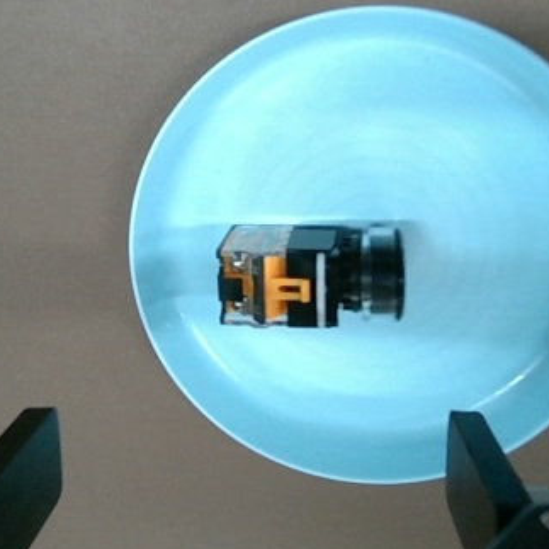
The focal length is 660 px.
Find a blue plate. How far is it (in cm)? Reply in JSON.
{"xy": [412, 118], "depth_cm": 24.5}
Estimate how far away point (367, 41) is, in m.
0.237
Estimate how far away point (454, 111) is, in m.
0.242
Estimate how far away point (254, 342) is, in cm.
27.1
